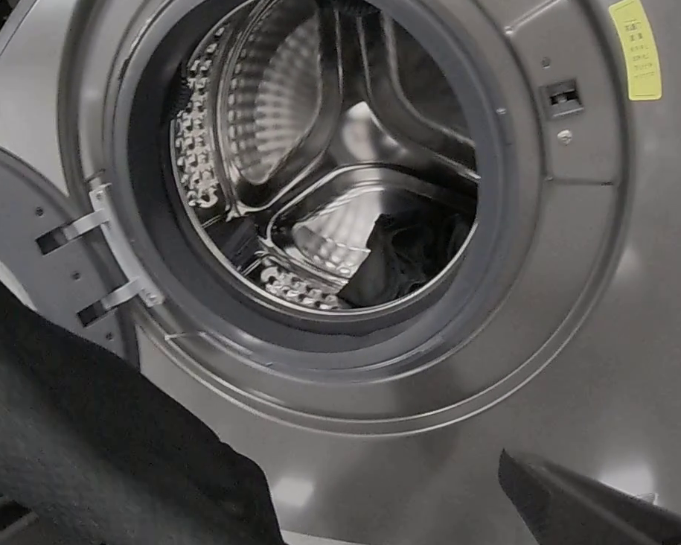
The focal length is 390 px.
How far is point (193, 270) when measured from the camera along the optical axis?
0.367 metres

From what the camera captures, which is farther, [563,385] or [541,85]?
[563,385]

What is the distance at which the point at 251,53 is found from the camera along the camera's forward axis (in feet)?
1.708

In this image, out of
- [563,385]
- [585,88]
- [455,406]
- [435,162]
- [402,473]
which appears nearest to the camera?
[585,88]

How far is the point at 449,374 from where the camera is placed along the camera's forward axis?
291mm

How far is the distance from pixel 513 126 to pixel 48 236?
0.372 metres

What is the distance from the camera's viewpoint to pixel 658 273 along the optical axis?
203 millimetres

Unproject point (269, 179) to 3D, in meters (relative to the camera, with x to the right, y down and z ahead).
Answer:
(-0.112, -0.149, 0.598)

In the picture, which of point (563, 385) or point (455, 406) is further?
point (455, 406)

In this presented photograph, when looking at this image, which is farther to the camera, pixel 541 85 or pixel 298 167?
pixel 298 167

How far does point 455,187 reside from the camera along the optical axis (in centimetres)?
50.5

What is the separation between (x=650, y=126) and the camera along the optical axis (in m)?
0.171

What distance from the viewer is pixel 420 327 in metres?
0.276

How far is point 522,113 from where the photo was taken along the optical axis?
0.197m

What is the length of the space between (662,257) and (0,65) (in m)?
0.598

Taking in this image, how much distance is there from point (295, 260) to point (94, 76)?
0.410 m

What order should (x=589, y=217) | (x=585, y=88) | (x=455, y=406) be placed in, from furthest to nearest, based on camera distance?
1. (x=455, y=406)
2. (x=589, y=217)
3. (x=585, y=88)

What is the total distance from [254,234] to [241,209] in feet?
0.182

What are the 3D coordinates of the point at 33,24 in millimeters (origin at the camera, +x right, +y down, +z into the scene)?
(-279, -228, 251)

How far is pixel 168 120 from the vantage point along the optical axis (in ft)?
1.080

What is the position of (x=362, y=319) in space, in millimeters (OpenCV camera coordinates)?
(21, 44, 366)

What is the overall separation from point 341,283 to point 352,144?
0.204 metres

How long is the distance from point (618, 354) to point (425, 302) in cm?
15.4
